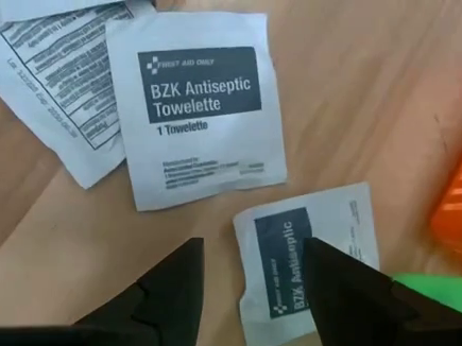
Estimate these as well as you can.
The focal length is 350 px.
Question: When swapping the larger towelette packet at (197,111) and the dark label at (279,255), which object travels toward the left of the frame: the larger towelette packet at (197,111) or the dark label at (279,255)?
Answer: the dark label

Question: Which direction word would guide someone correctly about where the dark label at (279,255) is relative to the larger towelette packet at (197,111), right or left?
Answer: right

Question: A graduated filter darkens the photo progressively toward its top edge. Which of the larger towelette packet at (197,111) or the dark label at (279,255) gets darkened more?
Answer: the larger towelette packet

